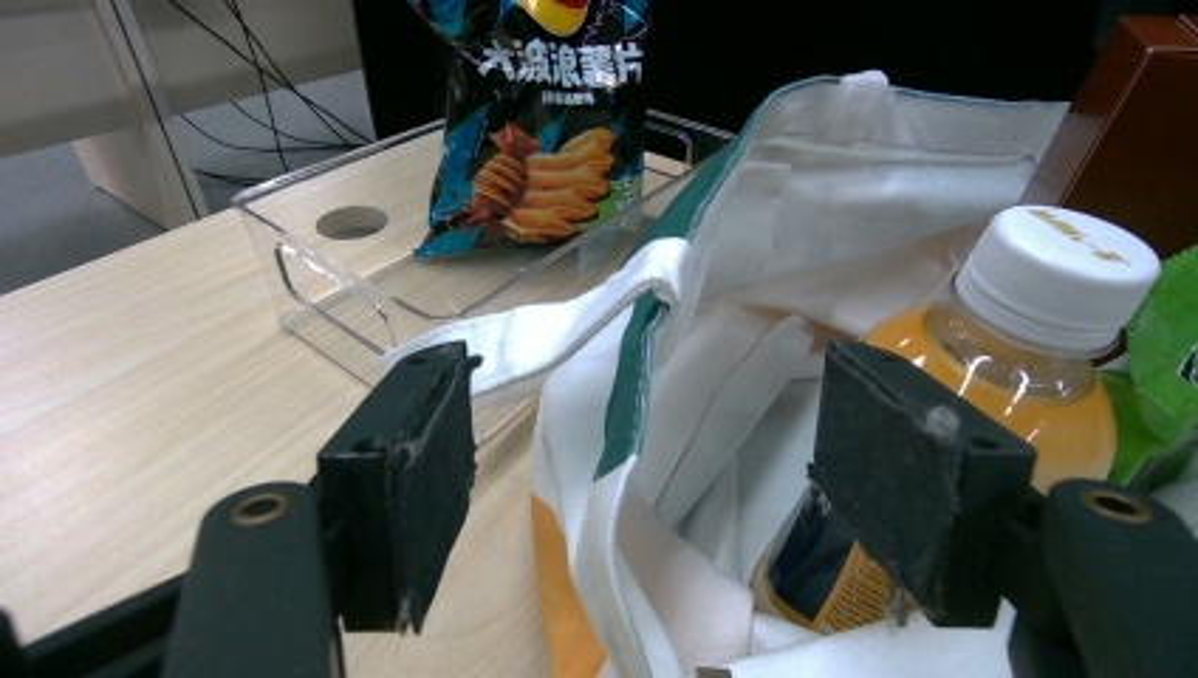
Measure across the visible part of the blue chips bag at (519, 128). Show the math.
Actual size: about 11.6 cm
Endpoints: (445, 128), (642, 128)
Size in the image = 642 - 445 = 197 px
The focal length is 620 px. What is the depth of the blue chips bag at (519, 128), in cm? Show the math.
Distance = focal length * actual size / size in the image = 620 * 11.6 / 197 = 36.5 cm
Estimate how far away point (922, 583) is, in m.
0.075
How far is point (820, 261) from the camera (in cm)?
30.8
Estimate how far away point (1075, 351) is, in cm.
12.1
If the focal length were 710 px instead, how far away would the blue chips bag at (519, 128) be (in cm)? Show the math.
Distance = focal length * actual size / size in the image = 710 * 11.6 / 197 = 41.8 cm
